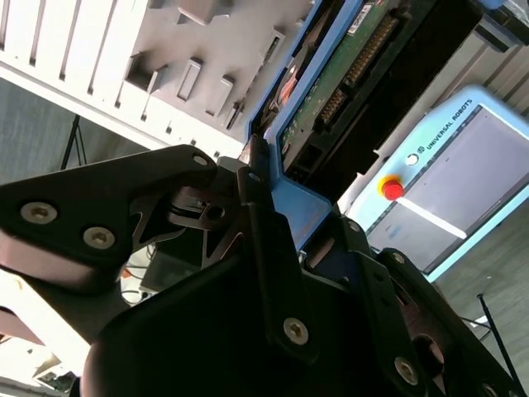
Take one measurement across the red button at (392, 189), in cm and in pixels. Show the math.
True size ≈ 2.9 cm
Endpoints: (383, 194), (401, 185)
Apparent size = √((401 - 383)² + (194 - 185)²) = 20 px
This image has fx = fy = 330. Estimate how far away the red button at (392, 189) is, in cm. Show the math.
Distance from the camera = focal length × true size / apparent size = 330 × 2.9 / 20 = 47.9 cm
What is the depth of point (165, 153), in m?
0.11
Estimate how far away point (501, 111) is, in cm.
42.8
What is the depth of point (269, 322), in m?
0.07
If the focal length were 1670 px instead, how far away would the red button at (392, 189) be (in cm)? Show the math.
Distance from the camera = focal length × true size / apparent size = 1670 × 2.9 / 20 = 242.2 cm
